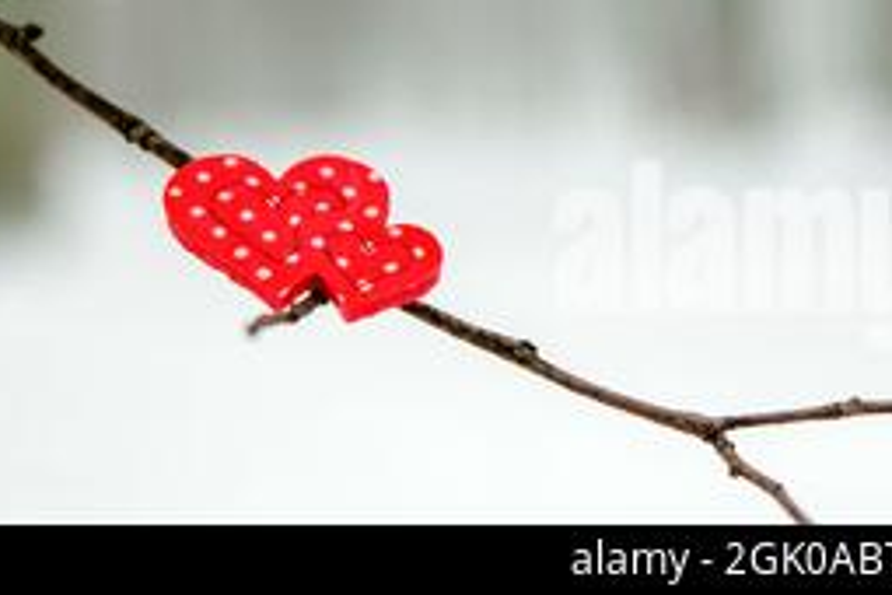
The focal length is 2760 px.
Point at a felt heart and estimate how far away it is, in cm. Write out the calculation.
Location: (302, 232)
Edge pixels: (166, 194), (439, 271)
Span in pixels = √((439 - 166)² + (271 - 194)²) = 284 px
Physical span ≈ 5.3 cm
Distance = focal length × physical span / span in pixels = 2760 × 5.3 / 284 = 51.5 cm
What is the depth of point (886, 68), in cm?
60.0
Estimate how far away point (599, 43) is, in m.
0.599
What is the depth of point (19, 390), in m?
0.592
